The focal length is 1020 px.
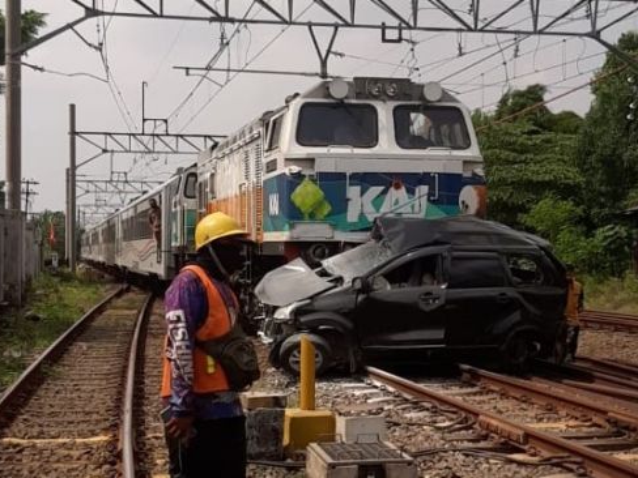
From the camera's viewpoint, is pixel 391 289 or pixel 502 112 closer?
pixel 391 289

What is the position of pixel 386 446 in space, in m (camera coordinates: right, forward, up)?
(0.45, 6.77, -1.37)

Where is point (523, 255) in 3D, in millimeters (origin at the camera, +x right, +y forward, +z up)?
(2309, 11530, -184)

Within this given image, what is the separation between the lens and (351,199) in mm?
13105

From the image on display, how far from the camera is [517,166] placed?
38146mm

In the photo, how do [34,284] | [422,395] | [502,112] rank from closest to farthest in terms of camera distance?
[422,395] < [34,284] < [502,112]

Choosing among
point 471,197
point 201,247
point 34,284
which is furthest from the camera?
point 34,284

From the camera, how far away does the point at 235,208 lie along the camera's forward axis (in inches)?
657

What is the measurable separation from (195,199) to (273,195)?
9079 mm

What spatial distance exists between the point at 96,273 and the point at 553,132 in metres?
25.5

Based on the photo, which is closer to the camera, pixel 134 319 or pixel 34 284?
pixel 134 319

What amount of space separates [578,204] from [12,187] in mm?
20533

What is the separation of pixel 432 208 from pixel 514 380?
11.6 ft

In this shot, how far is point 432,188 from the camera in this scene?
43.9 feet

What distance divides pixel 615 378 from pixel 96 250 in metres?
47.5

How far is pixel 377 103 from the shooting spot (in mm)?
13662

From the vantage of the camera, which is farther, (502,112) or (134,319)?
(502,112)

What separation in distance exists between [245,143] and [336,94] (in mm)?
2930

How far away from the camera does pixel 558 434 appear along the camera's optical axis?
8145mm

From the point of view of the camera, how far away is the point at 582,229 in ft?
95.1

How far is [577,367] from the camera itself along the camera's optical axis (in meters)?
12.1

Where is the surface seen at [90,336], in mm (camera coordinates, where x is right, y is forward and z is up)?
(-3958, 17841, -1690)

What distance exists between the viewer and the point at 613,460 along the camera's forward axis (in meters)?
6.65
